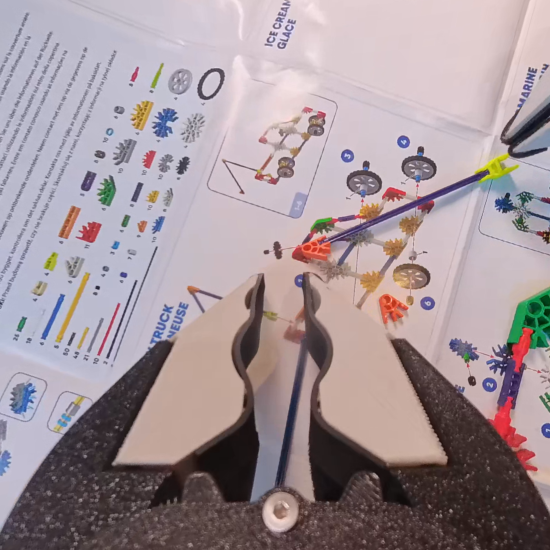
<question>Please compare pixel (493, 86) and pixel (86, 398) and say which is nearer to the camera.</question>
<answer>Pixel (86, 398)</answer>
<question>How far into the scene is pixel (114, 35), counting from the camera in m?</question>
<answer>0.198 m</answer>
<question>Depth to pixel (41, 290), please. [m]</question>
<answer>0.166 m</answer>
